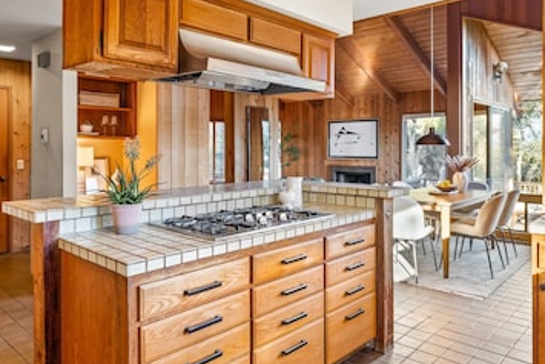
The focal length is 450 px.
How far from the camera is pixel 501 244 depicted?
5949mm

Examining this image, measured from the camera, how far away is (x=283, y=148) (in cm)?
1054

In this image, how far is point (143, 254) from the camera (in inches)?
64.3

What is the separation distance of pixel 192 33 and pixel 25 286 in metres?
3.15

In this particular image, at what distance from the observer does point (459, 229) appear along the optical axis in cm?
464

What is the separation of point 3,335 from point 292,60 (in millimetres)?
2738

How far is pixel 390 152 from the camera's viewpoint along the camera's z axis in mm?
8963

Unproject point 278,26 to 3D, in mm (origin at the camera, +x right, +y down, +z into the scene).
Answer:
(36, -1017, 2900)

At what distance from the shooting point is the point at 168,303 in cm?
165

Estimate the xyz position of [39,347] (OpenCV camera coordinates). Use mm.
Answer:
(-1023, 723, 1938)

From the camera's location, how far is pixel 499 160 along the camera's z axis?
7.56m

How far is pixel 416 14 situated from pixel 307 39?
4.07 metres

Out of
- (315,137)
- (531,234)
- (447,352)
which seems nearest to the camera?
(531,234)

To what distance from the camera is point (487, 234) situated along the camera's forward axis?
4.48m

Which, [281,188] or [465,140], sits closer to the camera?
[281,188]

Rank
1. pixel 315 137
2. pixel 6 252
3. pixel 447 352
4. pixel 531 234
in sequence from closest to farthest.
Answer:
1. pixel 531 234
2. pixel 447 352
3. pixel 6 252
4. pixel 315 137

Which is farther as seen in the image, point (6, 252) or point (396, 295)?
point (6, 252)

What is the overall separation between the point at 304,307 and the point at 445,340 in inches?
52.9

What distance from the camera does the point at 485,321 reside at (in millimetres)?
3389

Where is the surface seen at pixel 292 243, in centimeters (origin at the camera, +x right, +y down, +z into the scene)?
(9, 30, 218)

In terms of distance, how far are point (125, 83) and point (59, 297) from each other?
3742 mm

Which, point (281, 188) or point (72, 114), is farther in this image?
point (72, 114)

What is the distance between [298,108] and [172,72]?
8.22m
